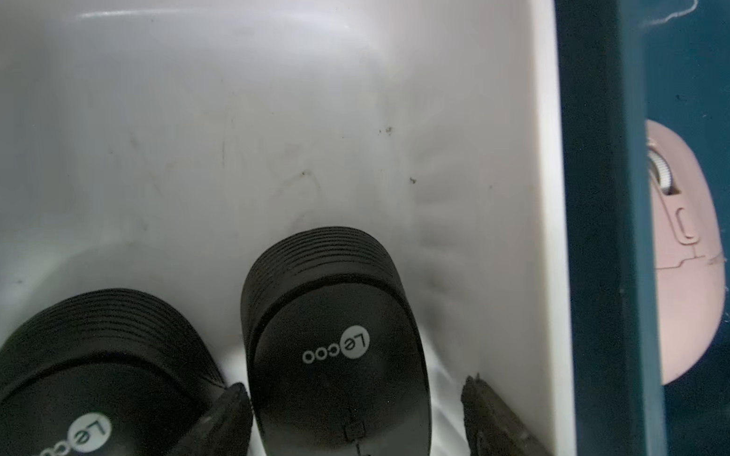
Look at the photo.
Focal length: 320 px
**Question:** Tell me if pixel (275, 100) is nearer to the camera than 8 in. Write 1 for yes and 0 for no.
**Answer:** 1

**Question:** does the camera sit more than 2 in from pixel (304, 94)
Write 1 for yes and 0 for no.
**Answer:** 1

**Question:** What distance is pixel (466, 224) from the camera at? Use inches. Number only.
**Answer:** 3.8

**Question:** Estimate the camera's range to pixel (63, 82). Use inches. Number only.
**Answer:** 3.9

